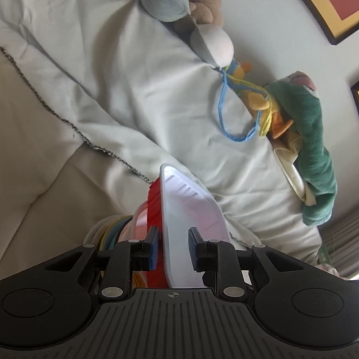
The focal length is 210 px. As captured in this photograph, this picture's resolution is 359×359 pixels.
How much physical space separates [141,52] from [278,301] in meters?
0.505

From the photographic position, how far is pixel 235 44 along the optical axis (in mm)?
575

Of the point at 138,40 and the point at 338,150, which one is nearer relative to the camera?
the point at 138,40

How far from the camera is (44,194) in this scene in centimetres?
28.1

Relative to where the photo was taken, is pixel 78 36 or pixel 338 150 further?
pixel 338 150

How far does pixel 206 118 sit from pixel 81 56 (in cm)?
37.2

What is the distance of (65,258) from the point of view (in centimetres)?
7.7

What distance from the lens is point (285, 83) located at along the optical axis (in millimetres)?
532

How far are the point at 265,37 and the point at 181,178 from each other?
672 mm

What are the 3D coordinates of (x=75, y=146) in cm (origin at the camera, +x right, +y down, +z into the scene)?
(-20.8, -6.7, 37.9)

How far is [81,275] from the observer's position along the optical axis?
0.218 feet

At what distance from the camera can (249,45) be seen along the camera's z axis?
57.5cm

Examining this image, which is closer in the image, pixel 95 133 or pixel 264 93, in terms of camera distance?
pixel 95 133

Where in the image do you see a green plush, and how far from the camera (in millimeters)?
(308,133), 520 millimeters

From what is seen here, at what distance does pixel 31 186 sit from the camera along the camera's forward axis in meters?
0.262

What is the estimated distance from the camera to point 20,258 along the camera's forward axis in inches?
7.60

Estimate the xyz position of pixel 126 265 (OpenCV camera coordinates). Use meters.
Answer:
(-0.021, 0.035, 0.077)

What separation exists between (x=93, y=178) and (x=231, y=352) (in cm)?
37.7
